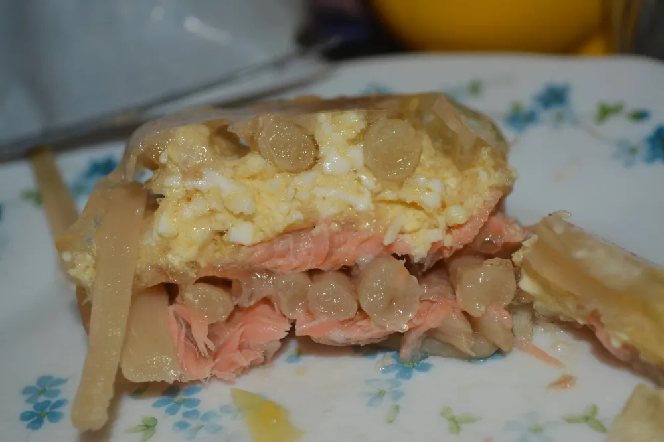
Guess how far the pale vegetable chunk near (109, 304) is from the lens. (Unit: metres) Maybe 0.184 m.
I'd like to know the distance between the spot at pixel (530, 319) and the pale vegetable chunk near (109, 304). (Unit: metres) Approximately 0.082 m.
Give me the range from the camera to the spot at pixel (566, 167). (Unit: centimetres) Depth: 23.8 cm.
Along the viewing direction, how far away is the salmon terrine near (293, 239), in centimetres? It's roughly 19.0 cm from the lens.
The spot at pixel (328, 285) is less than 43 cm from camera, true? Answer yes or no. Yes
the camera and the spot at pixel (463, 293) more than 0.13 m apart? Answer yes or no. Yes
